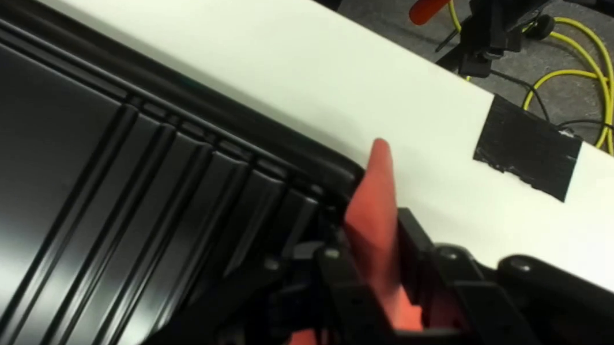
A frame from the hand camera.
Question: How far away from the viewer does the tray at (40, 147) sit? Use a full sentence.
Answer: In camera coordinates, the tray at (40, 147) has a depth of 16.8 centimetres.

Question: depth from camera for the shirt at (374, 196)
Use a full sentence.
Answer: Along the camera's viewing axis, the shirt at (374, 196) is 16.3 centimetres out.

Question: Work out how far point (221, 113) is from the camera's viewpoint. Use a full sentence.
Answer: The camera is separated from point (221, 113) by 15.9 centimetres.

Question: Checking: how far is the tray at (40, 147) from point (466, 2)? Use a full sentence.
Answer: Point (466, 2) lies at a distance from the tray at (40, 147) of about 115.4 centimetres.

Question: Okay, point (190, 296) versus point (297, 298): which one's closer to the camera? Use a full sentence.
Answer: When point (190, 296) and point (297, 298) are compared by distance to the camera, the closer is point (297, 298).

Question: Please tell me whether point (410, 35) or point (66, 204) is farther from the camera. Use a full sentence.
Answer: Measured from the camera, the farther of point (410, 35) and point (66, 204) is point (410, 35).

Question: What's the depth of point (466, 2) in this frame? Use a full sentence.
Answer: The estimated depth of point (466, 2) from the camera is 111.1 centimetres.

Question: What's the depth to point (454, 31)? Use a full sentence.
Answer: The camera sees point (454, 31) at a depth of 110.5 centimetres.

